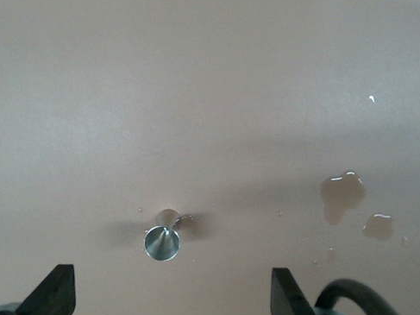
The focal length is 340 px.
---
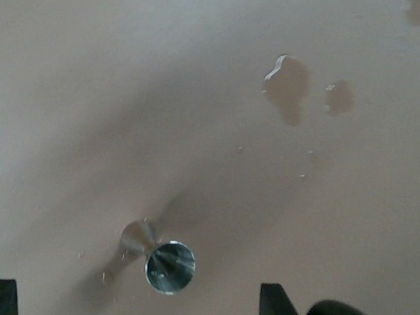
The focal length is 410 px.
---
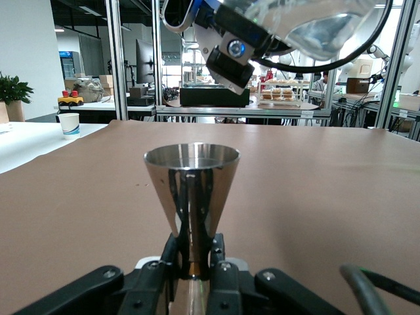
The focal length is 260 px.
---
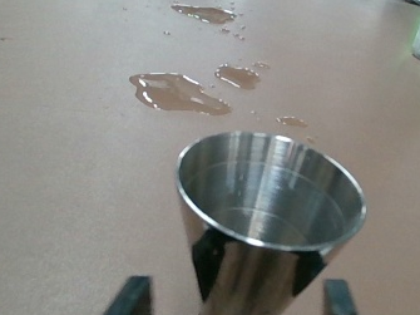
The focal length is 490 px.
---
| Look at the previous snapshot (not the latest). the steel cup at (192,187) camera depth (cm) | 11 |
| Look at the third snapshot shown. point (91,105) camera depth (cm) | 182 |
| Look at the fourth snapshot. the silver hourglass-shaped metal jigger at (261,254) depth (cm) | 11 |
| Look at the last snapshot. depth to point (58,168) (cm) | 31 |
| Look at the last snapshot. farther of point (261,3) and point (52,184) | point (261,3) |
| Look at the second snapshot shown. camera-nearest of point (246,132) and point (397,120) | point (246,132) |
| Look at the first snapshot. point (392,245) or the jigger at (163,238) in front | jigger at (163,238) |
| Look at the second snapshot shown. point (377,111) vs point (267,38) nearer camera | point (267,38) |
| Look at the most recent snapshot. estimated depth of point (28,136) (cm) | 34 |
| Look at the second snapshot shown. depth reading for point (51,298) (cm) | 44 |
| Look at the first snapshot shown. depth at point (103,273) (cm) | 56 |
